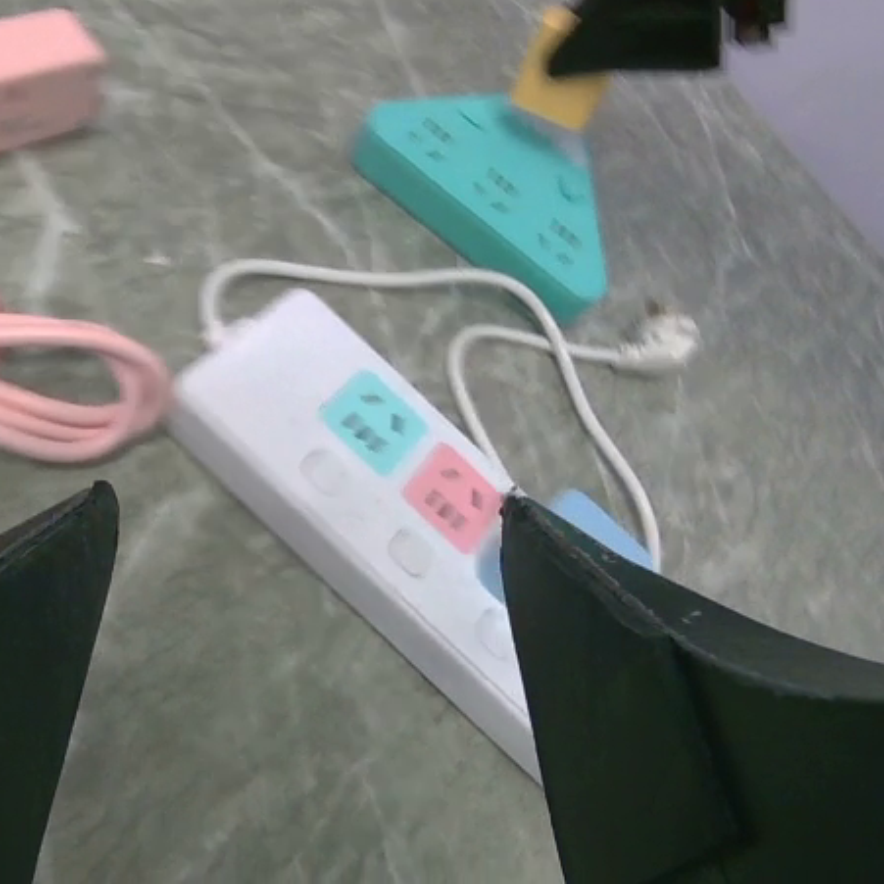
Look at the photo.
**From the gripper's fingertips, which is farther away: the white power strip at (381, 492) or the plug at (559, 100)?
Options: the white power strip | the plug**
the plug

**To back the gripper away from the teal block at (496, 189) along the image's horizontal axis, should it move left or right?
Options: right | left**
left

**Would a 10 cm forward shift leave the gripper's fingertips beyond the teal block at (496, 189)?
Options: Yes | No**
No

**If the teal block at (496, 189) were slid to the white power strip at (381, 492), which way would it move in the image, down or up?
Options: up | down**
down

